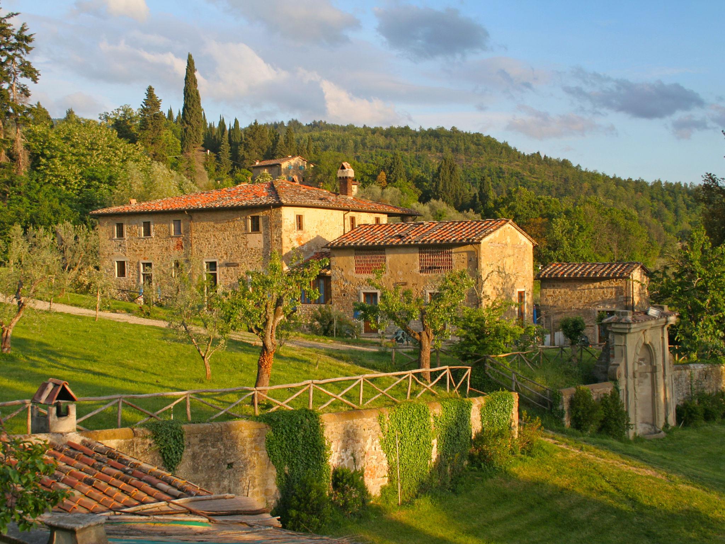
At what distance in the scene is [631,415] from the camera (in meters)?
20.8

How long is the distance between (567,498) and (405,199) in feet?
155

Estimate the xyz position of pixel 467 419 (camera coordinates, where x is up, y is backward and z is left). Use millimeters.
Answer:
(-3562, -15656, -2530)

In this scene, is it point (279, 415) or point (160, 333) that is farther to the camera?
point (160, 333)

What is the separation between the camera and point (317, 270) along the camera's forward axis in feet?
50.1

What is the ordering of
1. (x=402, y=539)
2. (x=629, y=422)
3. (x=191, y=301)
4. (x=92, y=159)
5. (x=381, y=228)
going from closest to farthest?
(x=402, y=539) → (x=191, y=301) → (x=629, y=422) → (x=381, y=228) → (x=92, y=159)

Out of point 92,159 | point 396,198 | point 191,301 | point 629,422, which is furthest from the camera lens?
point 396,198

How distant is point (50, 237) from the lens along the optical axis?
78.9ft

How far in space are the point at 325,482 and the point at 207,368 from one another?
5452 millimetres

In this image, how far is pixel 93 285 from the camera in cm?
2677

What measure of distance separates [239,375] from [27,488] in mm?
12350

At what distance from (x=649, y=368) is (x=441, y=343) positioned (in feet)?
25.8

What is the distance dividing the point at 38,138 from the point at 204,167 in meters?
28.2

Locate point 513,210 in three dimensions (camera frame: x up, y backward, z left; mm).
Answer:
(5394, -56719, -13183)

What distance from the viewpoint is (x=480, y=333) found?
19.4m

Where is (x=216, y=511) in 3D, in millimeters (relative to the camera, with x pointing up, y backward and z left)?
(-2822, -7645, 1723)

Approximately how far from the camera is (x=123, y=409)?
41.8 feet

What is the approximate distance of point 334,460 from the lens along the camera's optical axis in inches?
496

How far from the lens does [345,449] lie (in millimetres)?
12805

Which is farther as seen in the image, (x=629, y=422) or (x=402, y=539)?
(x=629, y=422)

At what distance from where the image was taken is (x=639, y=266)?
88.9 ft

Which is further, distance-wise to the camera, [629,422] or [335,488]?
[629,422]

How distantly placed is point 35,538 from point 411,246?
68.8ft
